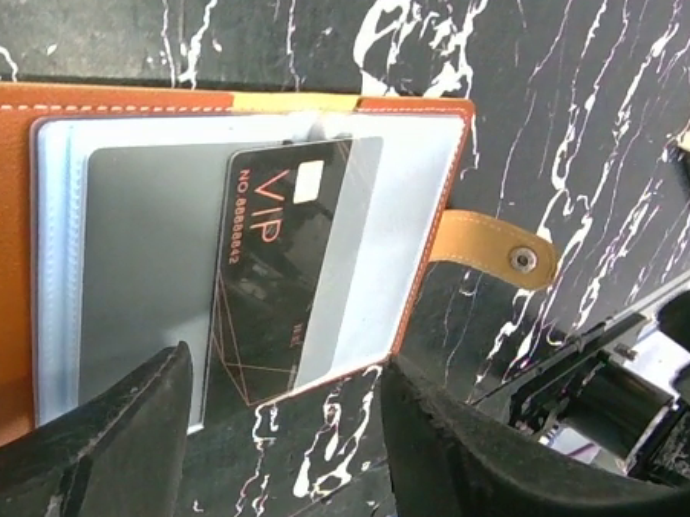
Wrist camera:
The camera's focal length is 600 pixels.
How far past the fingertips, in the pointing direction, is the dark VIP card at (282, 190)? 0.036 meters
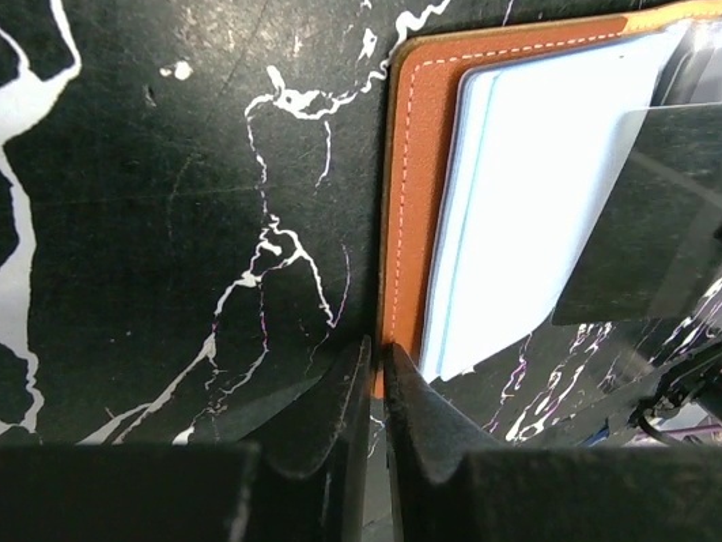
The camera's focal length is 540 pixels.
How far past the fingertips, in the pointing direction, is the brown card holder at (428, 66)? 0.011 meters
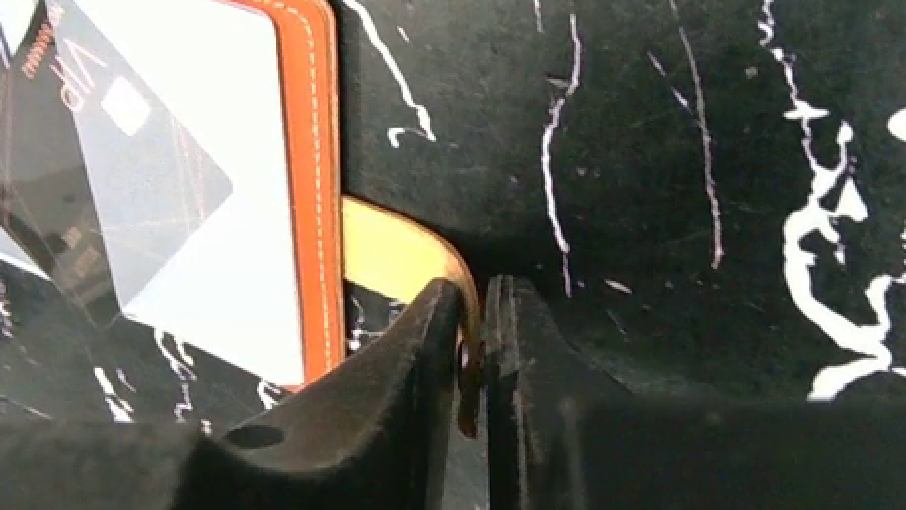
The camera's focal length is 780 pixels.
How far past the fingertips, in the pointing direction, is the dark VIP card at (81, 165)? 0.041 meters
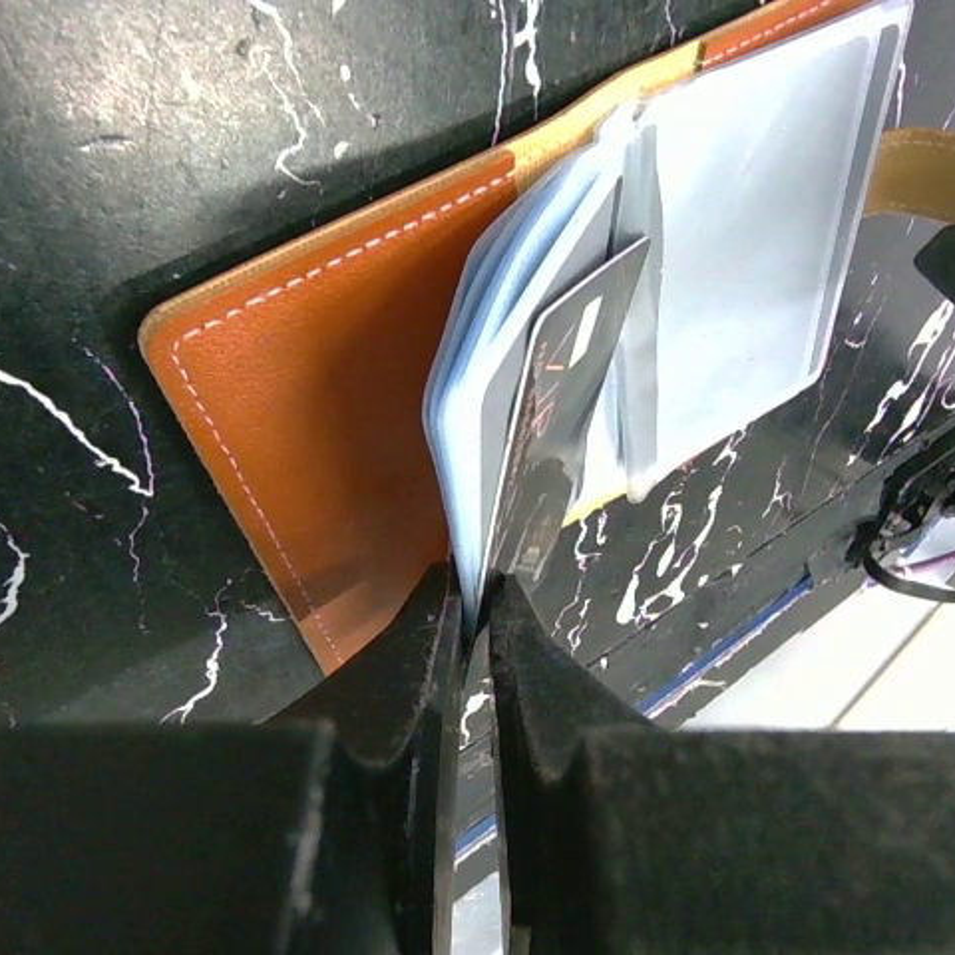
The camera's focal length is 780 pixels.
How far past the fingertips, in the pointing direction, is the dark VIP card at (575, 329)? 0.016 meters
